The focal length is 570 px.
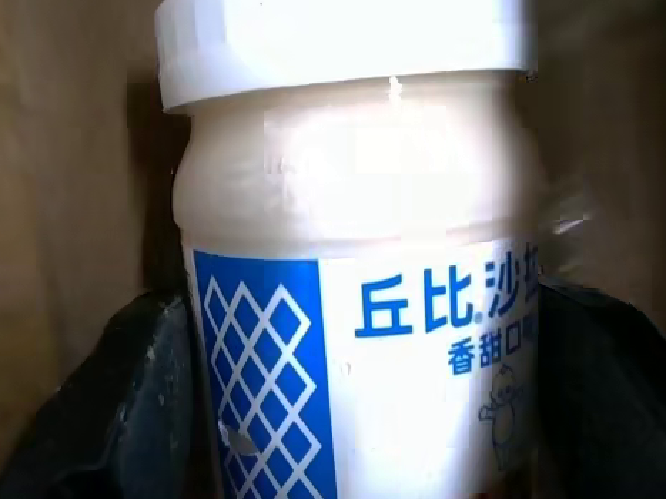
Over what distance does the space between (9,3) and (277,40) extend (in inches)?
1.96

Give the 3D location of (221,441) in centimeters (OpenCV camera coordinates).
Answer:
(-1.7, 2.9, 8.5)

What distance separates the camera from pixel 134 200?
0.100 meters

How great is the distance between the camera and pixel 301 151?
6.9cm

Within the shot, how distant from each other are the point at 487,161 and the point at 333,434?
4.0cm

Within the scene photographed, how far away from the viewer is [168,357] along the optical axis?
0.253 ft

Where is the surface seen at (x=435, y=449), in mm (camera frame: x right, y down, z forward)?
(13, 26, 75)

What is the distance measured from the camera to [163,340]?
7.6 centimetres

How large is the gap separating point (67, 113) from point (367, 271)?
0.060 meters

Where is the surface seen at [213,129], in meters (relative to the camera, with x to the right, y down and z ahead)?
(-0.017, -0.017, 0.076)

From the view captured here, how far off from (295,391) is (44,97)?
63 millimetres

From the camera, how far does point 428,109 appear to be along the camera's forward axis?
7.0 centimetres

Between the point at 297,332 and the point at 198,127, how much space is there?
0.110 feet

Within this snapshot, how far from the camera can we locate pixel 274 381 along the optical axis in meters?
0.074

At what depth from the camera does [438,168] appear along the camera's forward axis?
0.069m

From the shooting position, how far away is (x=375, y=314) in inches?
2.74

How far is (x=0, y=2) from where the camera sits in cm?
8.3

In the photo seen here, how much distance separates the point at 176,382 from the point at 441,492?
0.040 metres
